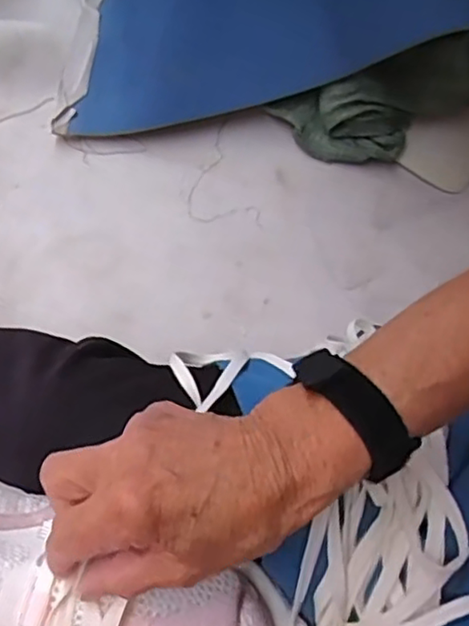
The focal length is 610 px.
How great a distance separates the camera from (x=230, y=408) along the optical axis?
376mm

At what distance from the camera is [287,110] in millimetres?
902

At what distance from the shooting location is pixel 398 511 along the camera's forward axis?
1.183 feet

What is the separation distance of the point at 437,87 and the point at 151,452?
0.782 meters

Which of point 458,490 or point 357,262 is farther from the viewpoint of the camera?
point 357,262

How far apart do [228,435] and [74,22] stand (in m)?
0.891

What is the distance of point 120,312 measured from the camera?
78.0 cm

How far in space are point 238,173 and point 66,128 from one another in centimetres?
26.7

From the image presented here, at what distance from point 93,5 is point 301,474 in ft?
3.126

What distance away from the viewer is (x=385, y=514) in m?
0.361

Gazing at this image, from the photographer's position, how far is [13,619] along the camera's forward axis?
0.310m

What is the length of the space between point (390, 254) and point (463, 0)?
493mm

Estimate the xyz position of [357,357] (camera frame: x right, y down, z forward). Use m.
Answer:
(0.059, 0.020, 0.308)

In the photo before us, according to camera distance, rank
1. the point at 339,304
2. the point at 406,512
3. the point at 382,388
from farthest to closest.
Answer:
the point at 339,304, the point at 406,512, the point at 382,388

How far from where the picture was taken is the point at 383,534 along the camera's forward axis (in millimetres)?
360

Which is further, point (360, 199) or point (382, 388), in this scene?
point (360, 199)

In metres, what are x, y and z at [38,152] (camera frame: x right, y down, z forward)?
(-0.290, -0.236, 0.859)

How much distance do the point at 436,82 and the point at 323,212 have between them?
24.5cm

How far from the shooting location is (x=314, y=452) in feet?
0.938

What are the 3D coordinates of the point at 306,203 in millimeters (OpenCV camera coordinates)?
(105, -162, 894)

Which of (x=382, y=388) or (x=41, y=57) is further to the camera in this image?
(x=41, y=57)

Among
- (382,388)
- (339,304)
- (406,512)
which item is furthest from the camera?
(339,304)

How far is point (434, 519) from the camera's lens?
35.4cm
